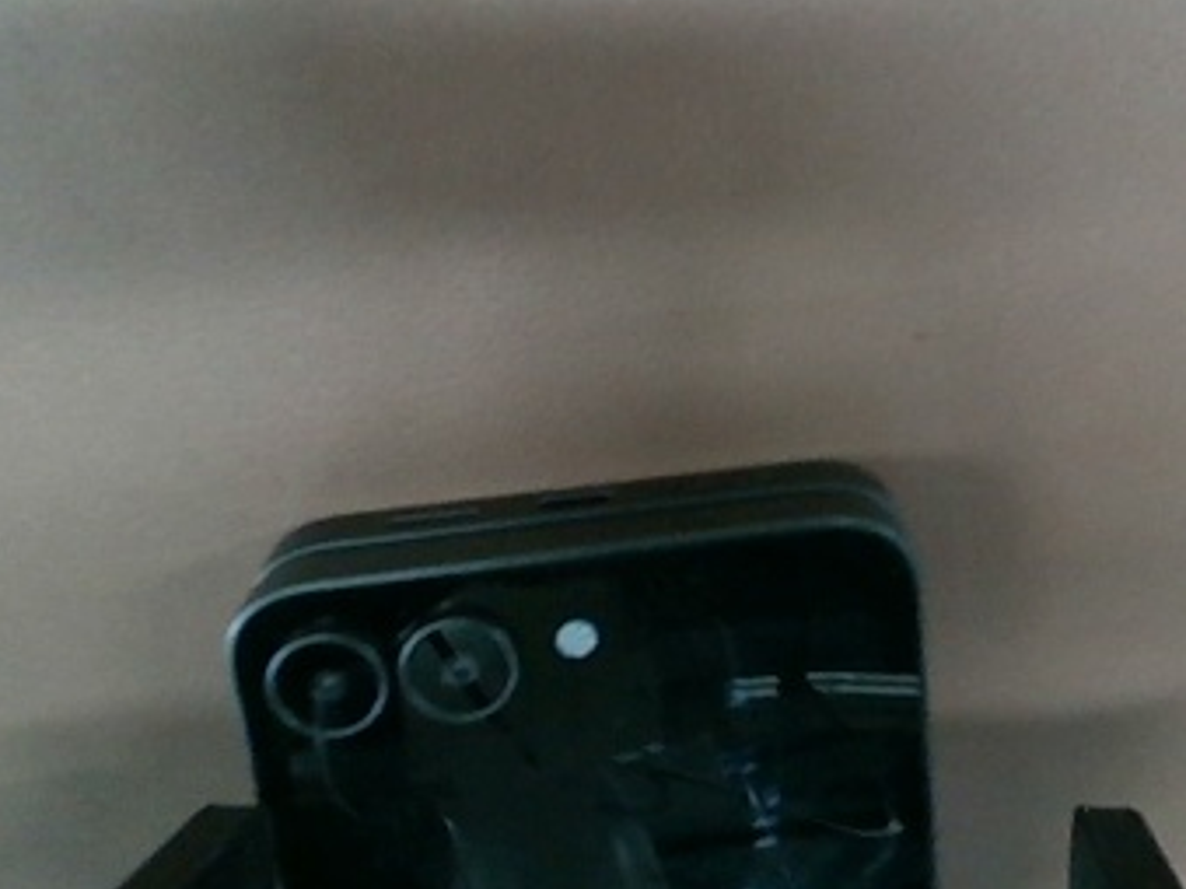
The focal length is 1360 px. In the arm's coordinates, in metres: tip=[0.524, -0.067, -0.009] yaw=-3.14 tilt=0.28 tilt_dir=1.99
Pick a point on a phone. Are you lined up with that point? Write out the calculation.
Phone: pixel (610, 813)
Going straight down, the gripper lands at: (674, 836)
Offset right in the image ≈ -0.007 m
Offset up in the image ≈ 0.016 m
Image right, in the arm's axes = (cos(yaw), sin(yaw)) = (cos(-3.14), sin(-3.14)) = (-1.000, -0.002)
Image up, in the arm's axes = (-sin(yaw), cos(yaw)) = (0.002, -1.000)
Move = offset right × image right + offset up × image up = -0.007 × (-1.000, -0.002) + 0.016 × (0.002, -1.000) = (0.007, -0.016) m
New position = tip + move = (0.524, -0.067) + (0.007, -0.016) = (0.531, -0.083) m
Length of the move = √(0.007² + (-0.016)²) = 0.017 m
Lined up (within 0.02 m)? 0.017 < 0.02, so yes
